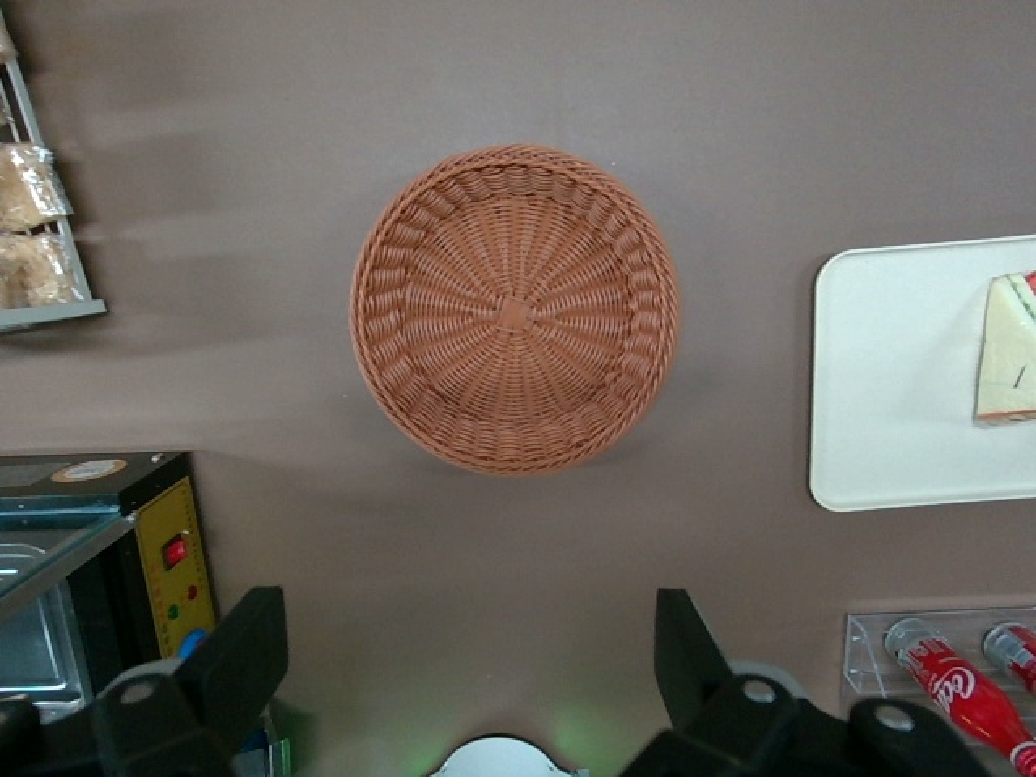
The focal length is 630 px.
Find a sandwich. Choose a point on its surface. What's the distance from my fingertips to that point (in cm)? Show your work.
Where the fingertips would meet: at (475, 598), depth ≈ 16.3 cm
Sandwich: at (1010, 348), depth ≈ 60.4 cm
Forward = object depth - fingertip depth = 60.4 - 16.3 = 44.1 cm
Right of the fingertips ≈ 48.5 cm
Down from the fingertips ≈ -9.9 cm
Straight-line distance = √(forward² + right² + down²) = √(44.1² + 48.5² + (-9.9)²) = 66.3 cm
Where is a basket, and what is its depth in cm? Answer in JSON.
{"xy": [513, 306], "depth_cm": 60.0}
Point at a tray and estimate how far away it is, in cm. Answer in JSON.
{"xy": [891, 371], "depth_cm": 61.6}
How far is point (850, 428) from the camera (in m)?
0.63
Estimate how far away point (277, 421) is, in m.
0.64
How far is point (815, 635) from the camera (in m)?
0.69
